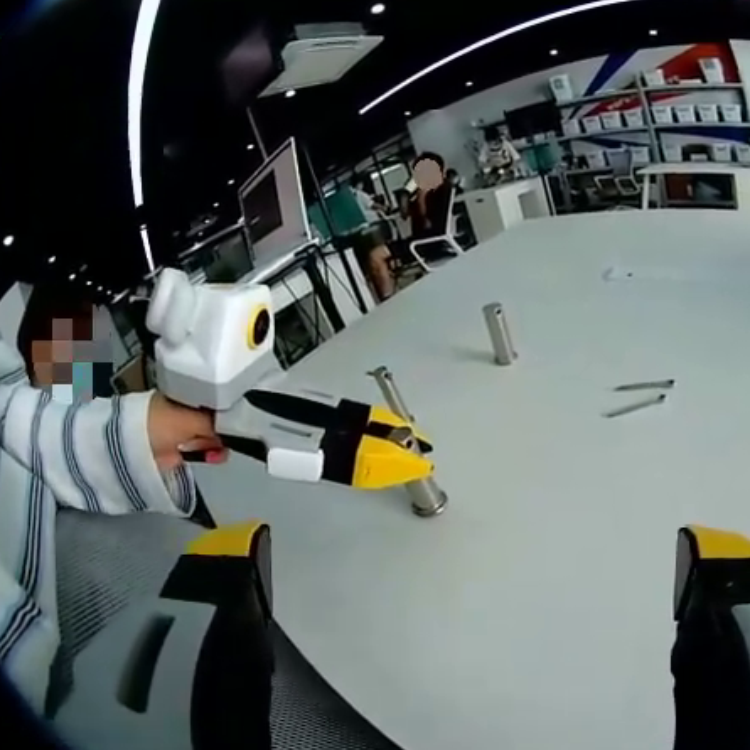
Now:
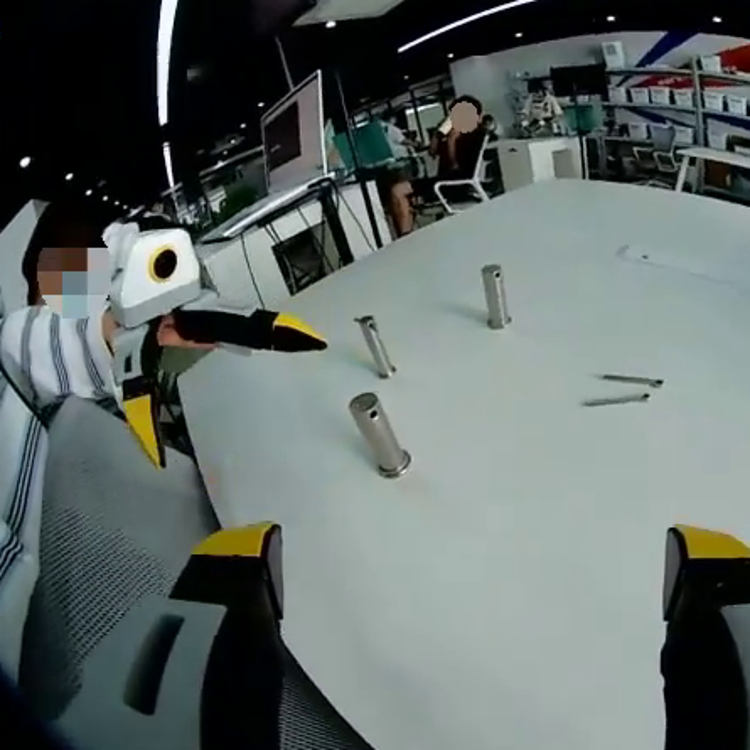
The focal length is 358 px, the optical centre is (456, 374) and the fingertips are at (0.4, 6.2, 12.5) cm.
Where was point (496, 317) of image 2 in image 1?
[502, 354]
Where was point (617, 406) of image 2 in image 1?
[634, 413]
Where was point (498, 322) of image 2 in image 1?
[505, 359]
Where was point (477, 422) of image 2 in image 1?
[504, 452]
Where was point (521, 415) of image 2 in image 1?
[545, 438]
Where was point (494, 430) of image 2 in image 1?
[522, 457]
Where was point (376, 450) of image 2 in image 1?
[410, 492]
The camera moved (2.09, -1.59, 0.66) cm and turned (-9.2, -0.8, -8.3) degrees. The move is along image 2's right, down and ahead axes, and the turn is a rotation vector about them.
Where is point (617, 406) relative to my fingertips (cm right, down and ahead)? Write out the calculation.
Same point in image 1: (634, 413)
Lens distortion: too large to triangulate
Depth by eye ~ 25.3 cm
Right of the camera ~ 12.2 cm
Down from the camera ~ 2.5 cm
Offset = (right, down, depth) - fingertips = (12.2, 2.5, 25.3) - (0.4, 6.2, 12.5) = (11.8, -3.7, 12.8) cm
Would closing now pinch that exact spot? no
